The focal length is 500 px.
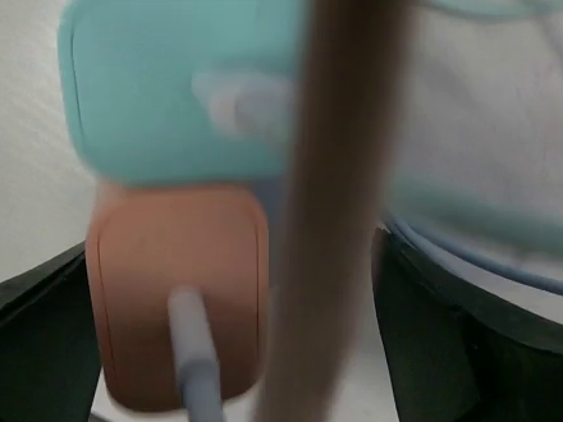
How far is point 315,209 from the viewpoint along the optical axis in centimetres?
14.4

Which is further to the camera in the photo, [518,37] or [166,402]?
[518,37]

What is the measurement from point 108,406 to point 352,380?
3.56 inches

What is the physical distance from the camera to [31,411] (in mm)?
94

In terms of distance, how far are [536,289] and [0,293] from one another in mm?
153

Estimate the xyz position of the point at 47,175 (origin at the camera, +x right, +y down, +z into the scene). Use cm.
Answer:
(-7.2, -1.1, 15.1)

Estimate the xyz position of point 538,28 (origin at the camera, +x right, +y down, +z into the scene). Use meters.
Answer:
(0.068, -0.048, 0.132)

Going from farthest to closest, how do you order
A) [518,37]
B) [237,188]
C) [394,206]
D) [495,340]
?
1. [394,206]
2. [518,37]
3. [237,188]
4. [495,340]

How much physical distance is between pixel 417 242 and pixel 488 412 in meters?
0.088

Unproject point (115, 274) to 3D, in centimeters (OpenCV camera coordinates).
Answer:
(-3.1, 1.2, 9.4)

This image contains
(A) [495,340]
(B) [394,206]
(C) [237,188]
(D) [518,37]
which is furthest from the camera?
(B) [394,206]

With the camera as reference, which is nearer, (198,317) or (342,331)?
(198,317)

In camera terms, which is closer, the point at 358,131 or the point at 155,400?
the point at 155,400

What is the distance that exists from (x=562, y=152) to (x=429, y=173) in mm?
38

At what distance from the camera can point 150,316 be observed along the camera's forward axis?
0.319ft

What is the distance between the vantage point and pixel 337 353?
0.174 metres

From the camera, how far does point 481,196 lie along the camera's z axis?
5.99 inches

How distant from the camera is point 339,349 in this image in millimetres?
174

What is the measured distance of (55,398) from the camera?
4.09 inches

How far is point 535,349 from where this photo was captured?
0.067 metres

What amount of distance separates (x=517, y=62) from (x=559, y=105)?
1.8 centimetres

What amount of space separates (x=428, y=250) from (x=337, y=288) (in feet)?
0.101

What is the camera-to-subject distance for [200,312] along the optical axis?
0.310ft
